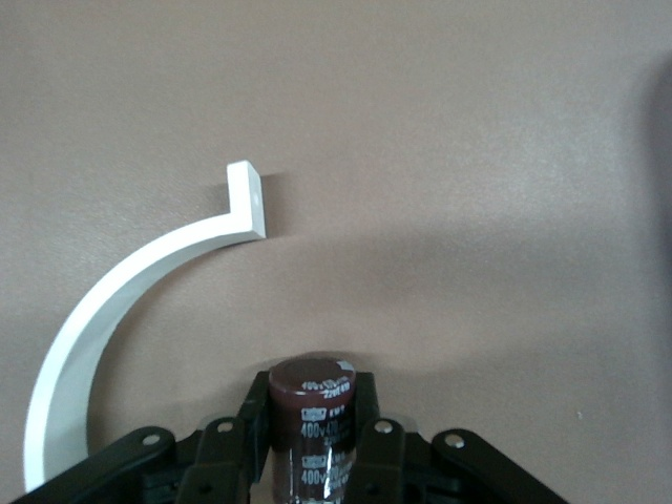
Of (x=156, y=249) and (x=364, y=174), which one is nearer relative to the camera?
(x=156, y=249)

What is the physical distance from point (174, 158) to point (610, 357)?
0.20 meters

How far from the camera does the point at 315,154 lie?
165 mm

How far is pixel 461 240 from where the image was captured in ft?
0.55

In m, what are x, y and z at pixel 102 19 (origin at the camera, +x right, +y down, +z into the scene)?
(-0.095, -0.095, 0.162)

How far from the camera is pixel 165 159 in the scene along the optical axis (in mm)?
163

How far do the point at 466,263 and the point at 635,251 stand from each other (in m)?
0.07

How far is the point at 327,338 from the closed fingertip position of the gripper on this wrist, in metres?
0.03

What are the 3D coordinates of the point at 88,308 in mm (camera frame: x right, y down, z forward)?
(-85, 18, 137)

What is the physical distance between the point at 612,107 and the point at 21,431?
0.28 meters

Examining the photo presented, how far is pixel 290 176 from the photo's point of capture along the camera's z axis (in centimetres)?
16.5

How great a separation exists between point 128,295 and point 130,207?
0.04 m

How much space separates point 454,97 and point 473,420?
5.29 inches

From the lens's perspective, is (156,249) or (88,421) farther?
(88,421)

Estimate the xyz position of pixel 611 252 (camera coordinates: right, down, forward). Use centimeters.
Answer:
(11.5, -0.2, 17.1)

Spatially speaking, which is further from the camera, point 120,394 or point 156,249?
point 120,394

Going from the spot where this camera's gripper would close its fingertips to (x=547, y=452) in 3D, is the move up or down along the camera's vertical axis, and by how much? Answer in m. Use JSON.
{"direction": "down", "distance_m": 0.020}

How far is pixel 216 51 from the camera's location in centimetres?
16.4

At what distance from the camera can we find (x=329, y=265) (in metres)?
0.17

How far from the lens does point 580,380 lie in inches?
6.68

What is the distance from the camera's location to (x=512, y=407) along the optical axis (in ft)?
0.55

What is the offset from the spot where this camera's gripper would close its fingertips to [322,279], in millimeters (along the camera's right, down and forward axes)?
(4, -53, 1)

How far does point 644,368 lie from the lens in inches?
6.73

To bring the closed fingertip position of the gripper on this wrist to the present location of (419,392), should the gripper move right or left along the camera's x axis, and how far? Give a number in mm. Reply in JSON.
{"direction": "right", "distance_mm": 43}

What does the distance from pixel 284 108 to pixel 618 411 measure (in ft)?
0.62
